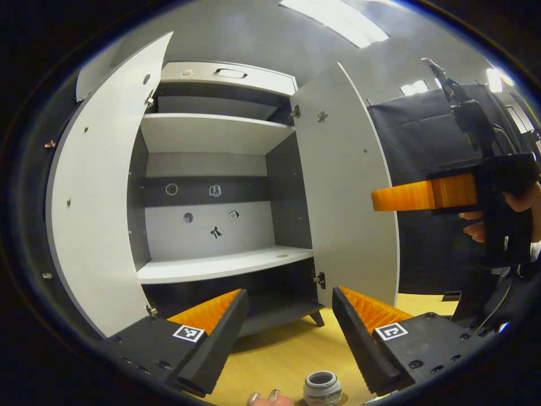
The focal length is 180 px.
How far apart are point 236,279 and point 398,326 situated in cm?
67.9

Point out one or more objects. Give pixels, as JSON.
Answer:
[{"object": "wooden counter", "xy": [278, 355]}, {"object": "bottle", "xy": [322, 388]}]

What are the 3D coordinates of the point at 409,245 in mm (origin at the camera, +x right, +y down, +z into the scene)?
(809, 281, 802)

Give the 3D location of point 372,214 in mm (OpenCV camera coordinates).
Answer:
(211, 27, 332)

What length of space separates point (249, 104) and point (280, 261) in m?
0.669

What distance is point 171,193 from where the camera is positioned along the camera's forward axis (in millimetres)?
613

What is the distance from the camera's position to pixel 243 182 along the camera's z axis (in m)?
0.736

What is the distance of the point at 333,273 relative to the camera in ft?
1.448

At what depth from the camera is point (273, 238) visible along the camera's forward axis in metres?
0.745

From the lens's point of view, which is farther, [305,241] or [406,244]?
[406,244]

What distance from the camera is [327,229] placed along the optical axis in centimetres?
46.4

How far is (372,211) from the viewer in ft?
1.085

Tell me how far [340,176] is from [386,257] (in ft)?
0.788

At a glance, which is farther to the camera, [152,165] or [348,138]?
[152,165]

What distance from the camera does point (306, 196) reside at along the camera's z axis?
21.24 inches

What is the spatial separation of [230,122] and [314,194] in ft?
1.181

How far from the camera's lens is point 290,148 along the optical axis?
61.2 cm
